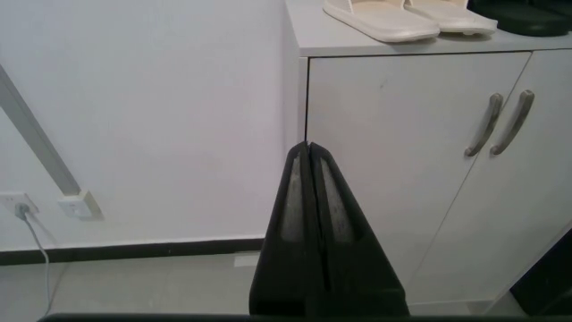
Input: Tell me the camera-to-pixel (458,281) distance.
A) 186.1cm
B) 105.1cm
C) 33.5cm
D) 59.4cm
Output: D) 59.4cm
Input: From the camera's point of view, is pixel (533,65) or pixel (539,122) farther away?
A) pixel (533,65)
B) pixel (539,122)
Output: B) pixel (539,122)
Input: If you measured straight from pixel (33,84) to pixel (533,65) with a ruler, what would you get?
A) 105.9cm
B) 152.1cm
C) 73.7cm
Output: C) 73.7cm
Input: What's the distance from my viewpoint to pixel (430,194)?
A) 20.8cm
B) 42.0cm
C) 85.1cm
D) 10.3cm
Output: B) 42.0cm
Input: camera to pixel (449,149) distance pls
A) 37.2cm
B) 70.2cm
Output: A) 37.2cm
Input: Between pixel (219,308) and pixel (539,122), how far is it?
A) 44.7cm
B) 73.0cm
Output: B) 73.0cm
